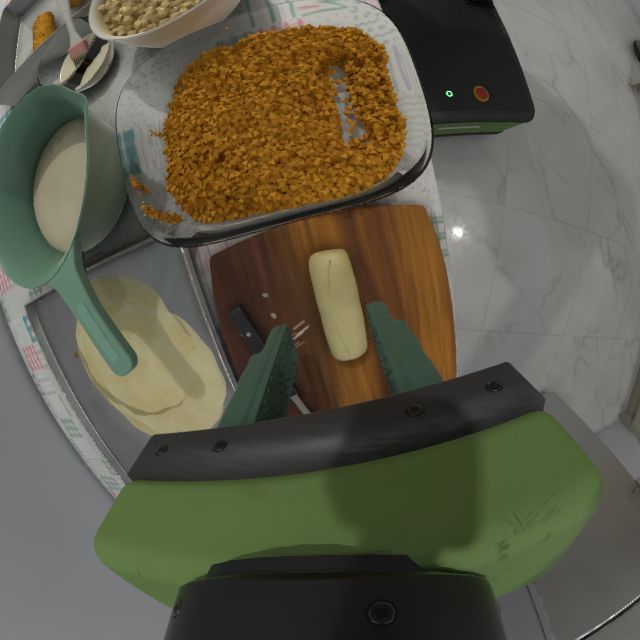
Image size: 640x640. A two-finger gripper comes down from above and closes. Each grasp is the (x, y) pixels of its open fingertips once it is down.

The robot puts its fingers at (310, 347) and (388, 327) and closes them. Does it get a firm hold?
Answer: Yes

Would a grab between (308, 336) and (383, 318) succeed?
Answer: Yes

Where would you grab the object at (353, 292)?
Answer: [[306, 309], [373, 295]]

